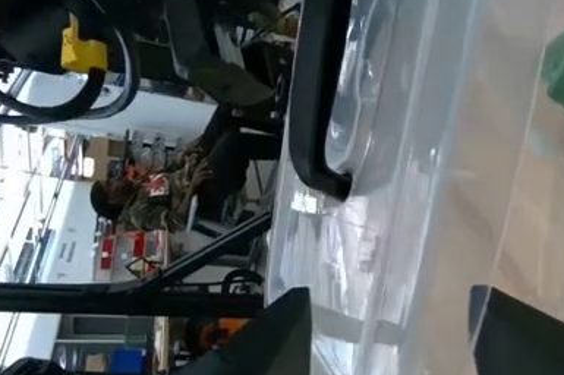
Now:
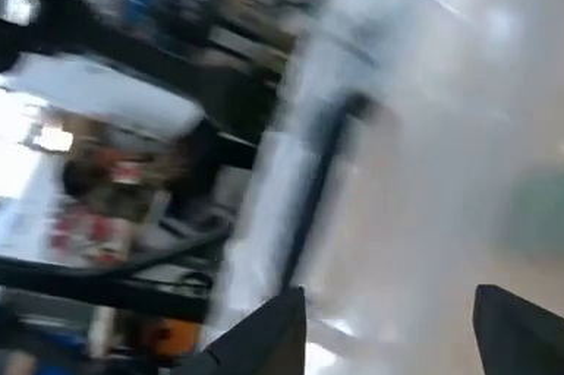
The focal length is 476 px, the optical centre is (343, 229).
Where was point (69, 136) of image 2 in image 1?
[91, 162]
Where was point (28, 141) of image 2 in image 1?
[58, 172]
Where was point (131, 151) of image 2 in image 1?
[155, 164]
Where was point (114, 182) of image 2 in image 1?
[146, 196]
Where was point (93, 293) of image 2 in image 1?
[145, 305]
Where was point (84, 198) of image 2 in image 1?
[120, 217]
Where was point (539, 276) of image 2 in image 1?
out of view
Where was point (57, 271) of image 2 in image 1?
[106, 290]
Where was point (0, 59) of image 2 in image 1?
moved
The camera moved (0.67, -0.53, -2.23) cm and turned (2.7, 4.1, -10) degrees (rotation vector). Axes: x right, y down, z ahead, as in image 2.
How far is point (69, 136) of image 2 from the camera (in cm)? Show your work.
Same point in image 1: (91, 162)
Lens distortion: small
Without the rotation = (91, 162) rotated by (-2.7, -4.1, 10) degrees = (62, 135)
Parallax in x = 62 - 69 = -7 px, too small to triangulate
Estimated depth ≈ 347.1 cm
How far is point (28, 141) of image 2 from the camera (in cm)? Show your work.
Same point in image 1: (58, 172)
Lens distortion: small
Without the rotation = (58, 172) rotated by (-2.7, -4.1, 10) degrees = (25, 139)
Parallax in x = 25 - 28 = -3 px, too small to triangulate
Estimated depth ≈ 362.9 cm
